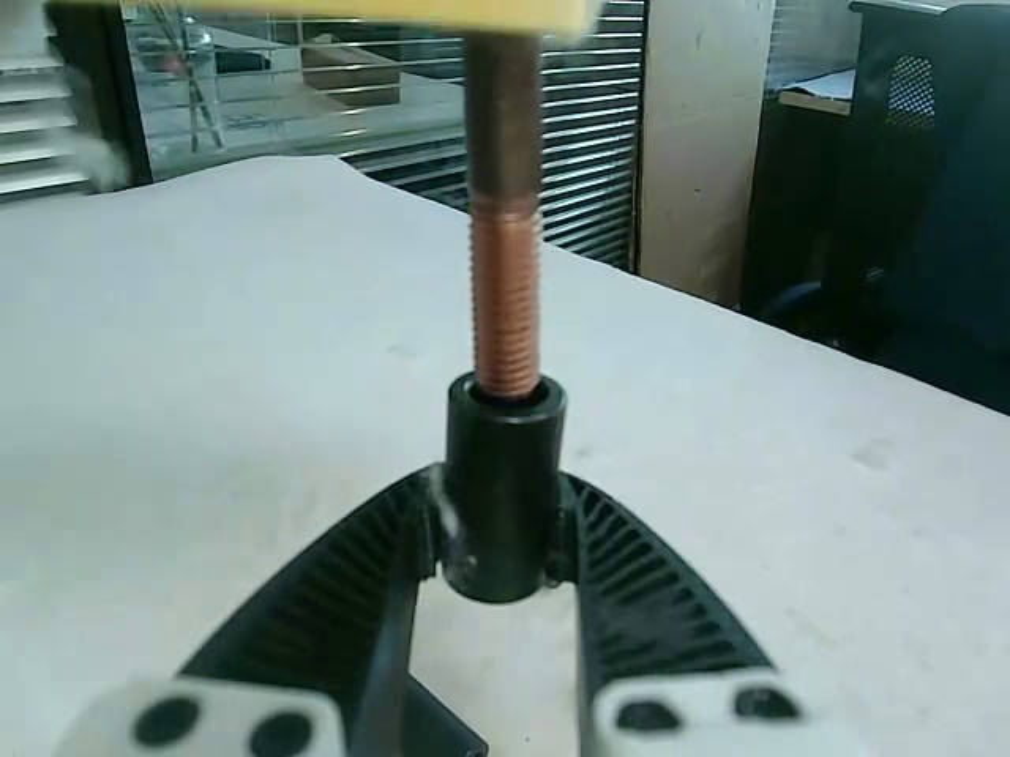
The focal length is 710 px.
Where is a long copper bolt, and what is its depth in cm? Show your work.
Pixel: (502, 62)
Edges: (471, 217), (539, 215)
Apparent span = √((539 − 471)² + (217 − 215)²) = 68 px
Real span ≈ 1.0 cm
Distance = focal length × real span ÷ apparent span = 710 × 1.0 ÷ 68 = 10.4 cm
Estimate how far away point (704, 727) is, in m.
0.08
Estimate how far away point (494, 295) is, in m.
0.11
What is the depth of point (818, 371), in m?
0.43
